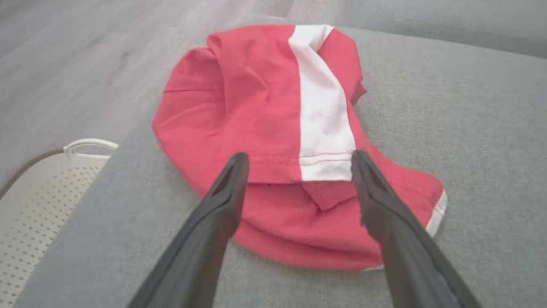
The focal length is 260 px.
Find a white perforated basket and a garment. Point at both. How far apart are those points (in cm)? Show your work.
White perforated basket: pixel (22, 216), depth: about 42.8 cm
Garment: pixel (266, 94), depth: about 18.0 cm
Gap across the image: about 48.9 cm
Depth gap = 42.8 - 18.0 = 24.8 cm
Total distance = sqrt(gap across the image^2 + depth gap^2) = sqrt(48.9^2 + 24.8^2) = 54.8 cm
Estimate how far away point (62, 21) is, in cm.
102.9
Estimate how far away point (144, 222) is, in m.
0.17
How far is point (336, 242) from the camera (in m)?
0.15
